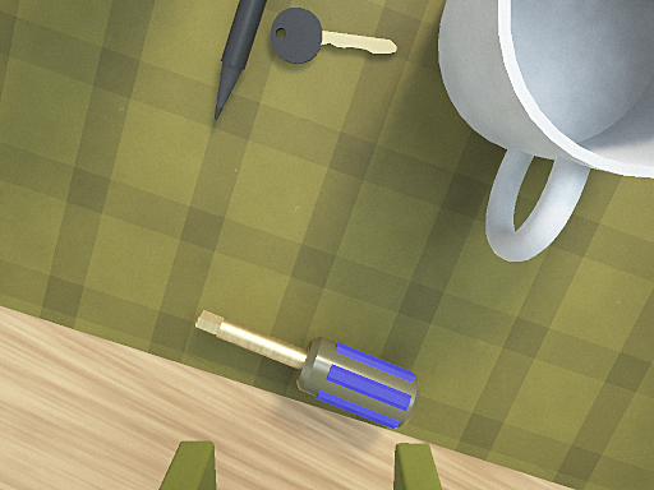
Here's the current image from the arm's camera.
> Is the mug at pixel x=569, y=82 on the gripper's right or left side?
right
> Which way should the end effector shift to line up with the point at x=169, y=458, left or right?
left
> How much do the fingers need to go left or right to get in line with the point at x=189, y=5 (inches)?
left: 1.9 in
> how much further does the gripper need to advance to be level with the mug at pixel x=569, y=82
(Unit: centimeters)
7.6 cm
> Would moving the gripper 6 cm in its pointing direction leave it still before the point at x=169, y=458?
yes
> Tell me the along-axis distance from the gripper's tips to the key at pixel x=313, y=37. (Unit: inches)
3.0 in
